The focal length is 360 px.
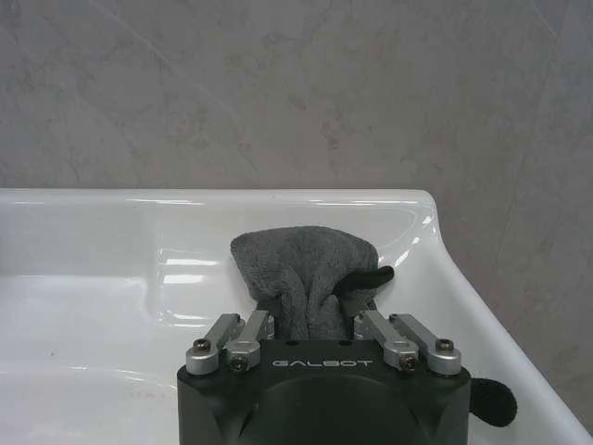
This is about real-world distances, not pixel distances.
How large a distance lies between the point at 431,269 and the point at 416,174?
0.280ft

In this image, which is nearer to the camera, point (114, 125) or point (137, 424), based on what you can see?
point (137, 424)

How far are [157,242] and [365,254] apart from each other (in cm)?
15.4

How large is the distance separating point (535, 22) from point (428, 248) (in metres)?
0.169

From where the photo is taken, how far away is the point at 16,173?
0.281 meters

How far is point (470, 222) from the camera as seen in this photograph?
30.6 cm

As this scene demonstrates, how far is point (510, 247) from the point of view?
316 millimetres

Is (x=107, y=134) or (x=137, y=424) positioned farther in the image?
(x=107, y=134)

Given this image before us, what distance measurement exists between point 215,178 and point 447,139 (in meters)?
0.182

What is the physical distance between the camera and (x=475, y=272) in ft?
1.071

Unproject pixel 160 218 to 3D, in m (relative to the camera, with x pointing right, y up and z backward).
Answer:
(-0.099, 0.005, -0.275)

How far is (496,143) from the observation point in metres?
0.278

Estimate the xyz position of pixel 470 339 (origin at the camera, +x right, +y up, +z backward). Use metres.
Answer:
(0.093, -0.060, -0.187)

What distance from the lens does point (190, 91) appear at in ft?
0.847

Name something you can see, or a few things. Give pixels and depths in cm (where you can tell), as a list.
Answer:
- washbasin (111,250): 27.8 cm
- towel (301,269)

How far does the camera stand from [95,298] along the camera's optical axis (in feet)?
0.887

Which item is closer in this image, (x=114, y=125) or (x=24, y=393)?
(x=24, y=393)

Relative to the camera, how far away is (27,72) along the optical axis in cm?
25.1
